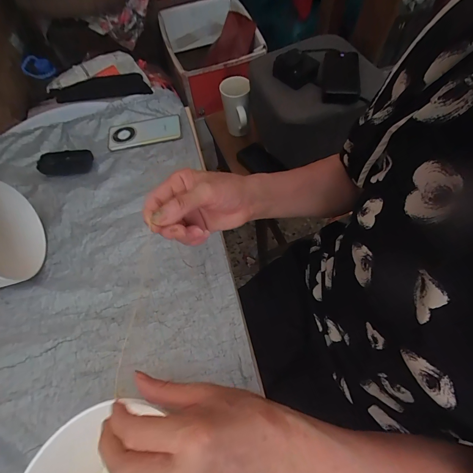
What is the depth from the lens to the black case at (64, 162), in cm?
62.0
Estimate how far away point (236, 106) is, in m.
0.783
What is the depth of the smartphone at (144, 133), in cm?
65.7
